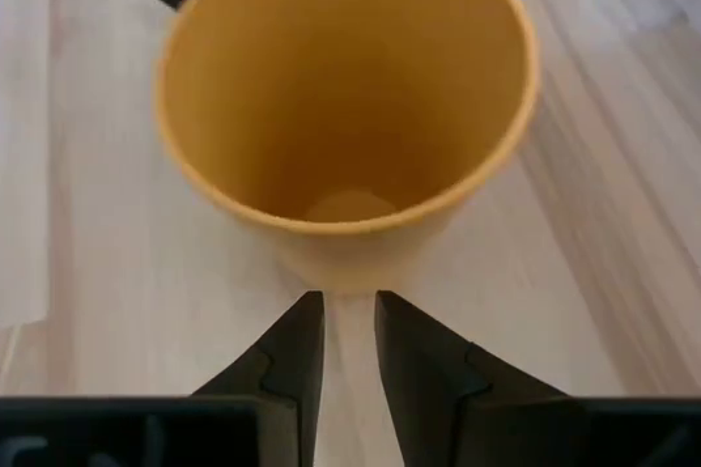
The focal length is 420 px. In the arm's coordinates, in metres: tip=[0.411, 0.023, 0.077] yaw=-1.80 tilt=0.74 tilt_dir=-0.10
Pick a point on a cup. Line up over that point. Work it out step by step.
Cup: at (344, 141)
Where the gripper would land: (361, 347)
Gap right in the picture ≈ -0.003 m
Gap up in the picture ≈ 0.074 m
Picture right, in the arm's axes = (cos(yaw), sin(yaw)) = (cos(-1.80), sin(-1.80)) = (-0.227, -0.974)
Picture up, in the arm's axes = (-sin(yaw), cos(yaw)) = (0.974, -0.227)
Move = gap right · picture right + gap up · picture up = -0.003 · (-0.227, -0.974) + 0.074 · (0.974, -0.227) = (0.073, -0.014) m
New position = tip + move = (0.411, 0.023) + (0.073, -0.014) = (0.484, 0.009) m
Length of the move = √(0.073² + (-0.014)²) = 0.074 m
Lined up before the move (within 0.02 m)? 0.074 ≥ 0.02, so no
